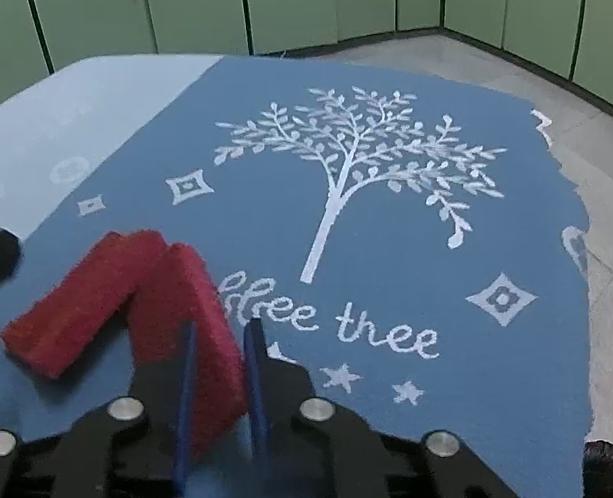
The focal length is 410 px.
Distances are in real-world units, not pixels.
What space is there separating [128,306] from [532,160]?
10.81 inches

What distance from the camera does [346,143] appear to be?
0.275 m

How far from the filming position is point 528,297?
174 mm

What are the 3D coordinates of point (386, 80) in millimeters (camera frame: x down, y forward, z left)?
(-154, 359, -80)

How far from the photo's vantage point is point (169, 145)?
0.279 m

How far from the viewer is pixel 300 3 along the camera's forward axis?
1644mm

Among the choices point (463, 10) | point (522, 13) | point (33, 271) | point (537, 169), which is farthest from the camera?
point (463, 10)

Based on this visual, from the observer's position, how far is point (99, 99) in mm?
353

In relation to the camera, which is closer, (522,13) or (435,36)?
(522,13)

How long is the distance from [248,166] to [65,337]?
15.8 cm

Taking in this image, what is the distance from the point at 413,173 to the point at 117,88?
309 mm

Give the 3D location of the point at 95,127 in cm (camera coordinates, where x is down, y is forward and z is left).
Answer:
(-10.5, 30.9, 17.8)

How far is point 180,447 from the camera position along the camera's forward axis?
69mm

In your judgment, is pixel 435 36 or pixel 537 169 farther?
pixel 435 36

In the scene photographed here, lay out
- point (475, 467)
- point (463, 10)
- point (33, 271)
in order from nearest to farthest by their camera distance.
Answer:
1. point (475, 467)
2. point (33, 271)
3. point (463, 10)

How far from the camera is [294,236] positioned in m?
0.212

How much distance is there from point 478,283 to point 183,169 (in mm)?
190

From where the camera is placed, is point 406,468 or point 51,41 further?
point 51,41

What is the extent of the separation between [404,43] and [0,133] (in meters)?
2.166

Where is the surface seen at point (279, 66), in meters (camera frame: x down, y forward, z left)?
(-0.183, 0.387, 0.022)

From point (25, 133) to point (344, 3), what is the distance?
1.870 meters

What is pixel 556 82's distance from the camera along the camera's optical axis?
172.6 centimetres

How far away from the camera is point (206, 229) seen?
21.5 centimetres
